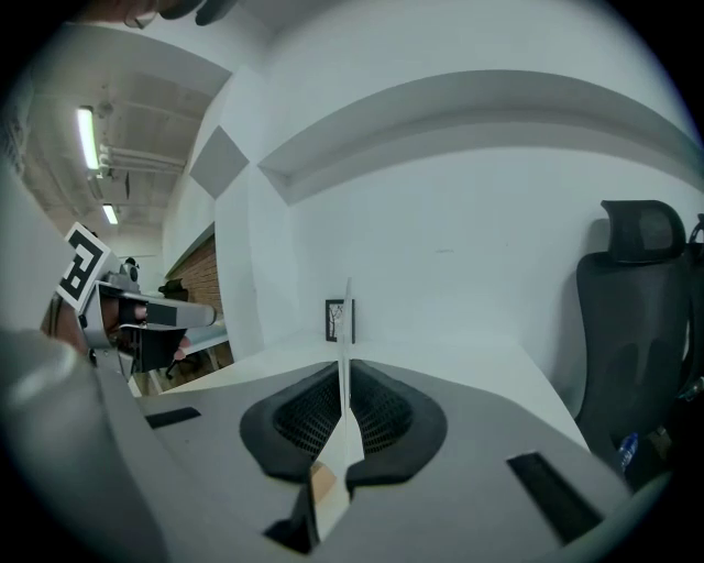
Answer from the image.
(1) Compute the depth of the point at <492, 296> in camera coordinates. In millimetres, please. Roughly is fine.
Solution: About 367 millimeters.
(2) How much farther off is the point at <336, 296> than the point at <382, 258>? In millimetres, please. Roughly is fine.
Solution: About 95 millimeters.
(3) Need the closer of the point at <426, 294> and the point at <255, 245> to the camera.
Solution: The point at <426, 294>.
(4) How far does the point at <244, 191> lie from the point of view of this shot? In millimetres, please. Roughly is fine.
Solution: About 537 millimeters.
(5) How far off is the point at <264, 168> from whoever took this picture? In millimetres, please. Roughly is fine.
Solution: About 568 millimeters.
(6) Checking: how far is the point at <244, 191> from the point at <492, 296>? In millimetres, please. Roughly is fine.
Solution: About 893 millimeters.
